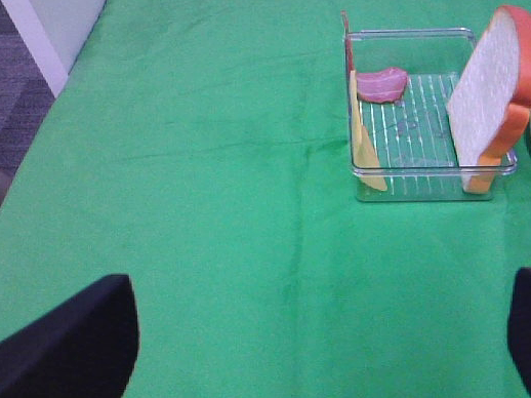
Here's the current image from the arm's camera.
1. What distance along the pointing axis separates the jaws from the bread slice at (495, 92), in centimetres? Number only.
29.0
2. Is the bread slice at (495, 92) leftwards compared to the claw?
no
